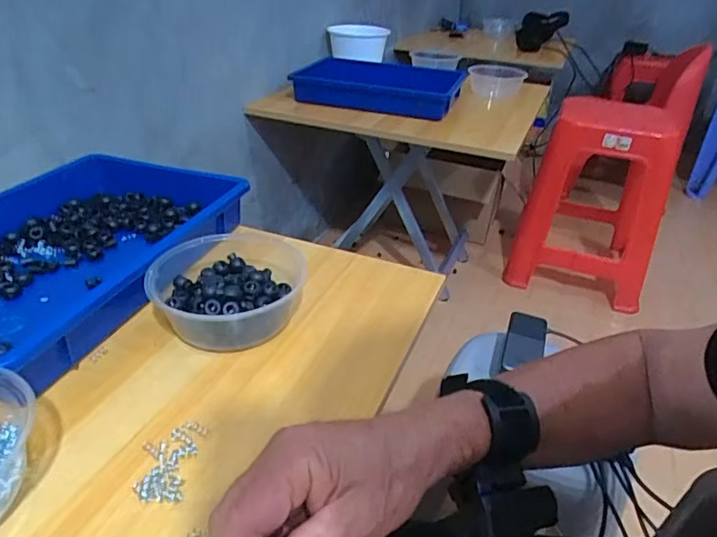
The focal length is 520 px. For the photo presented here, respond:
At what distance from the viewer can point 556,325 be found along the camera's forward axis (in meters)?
1.36

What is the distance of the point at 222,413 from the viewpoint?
0.41m

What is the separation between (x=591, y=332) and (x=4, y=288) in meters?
1.28

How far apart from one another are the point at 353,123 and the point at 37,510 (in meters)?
0.90

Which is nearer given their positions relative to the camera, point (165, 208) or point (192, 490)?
point (192, 490)

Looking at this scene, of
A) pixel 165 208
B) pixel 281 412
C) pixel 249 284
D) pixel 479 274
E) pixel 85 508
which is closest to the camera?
pixel 85 508

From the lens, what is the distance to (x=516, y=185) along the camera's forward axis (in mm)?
1593

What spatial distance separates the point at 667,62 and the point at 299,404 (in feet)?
6.79

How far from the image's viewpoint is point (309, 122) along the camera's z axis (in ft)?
3.65

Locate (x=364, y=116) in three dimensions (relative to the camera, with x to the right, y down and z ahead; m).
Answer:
(0.013, -0.318, 1.097)

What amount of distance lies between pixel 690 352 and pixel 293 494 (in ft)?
0.82

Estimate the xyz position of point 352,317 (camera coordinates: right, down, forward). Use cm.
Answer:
(-0.6, 5.0, 53.3)

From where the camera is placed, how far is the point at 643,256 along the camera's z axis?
1318mm

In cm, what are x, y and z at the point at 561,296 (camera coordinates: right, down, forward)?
(54.8, 7.5, 141.2)

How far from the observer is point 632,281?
4.383 feet

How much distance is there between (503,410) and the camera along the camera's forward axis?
0.30 meters

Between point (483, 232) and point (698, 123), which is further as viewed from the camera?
point (698, 123)

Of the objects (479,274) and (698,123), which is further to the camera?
(698,123)

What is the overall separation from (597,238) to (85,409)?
157.2cm

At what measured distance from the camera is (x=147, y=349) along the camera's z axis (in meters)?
0.48

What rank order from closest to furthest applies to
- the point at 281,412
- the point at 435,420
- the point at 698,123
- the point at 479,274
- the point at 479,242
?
the point at 435,420
the point at 281,412
the point at 479,274
the point at 479,242
the point at 698,123

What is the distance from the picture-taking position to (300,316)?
0.52 meters

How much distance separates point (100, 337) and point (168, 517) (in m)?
0.20
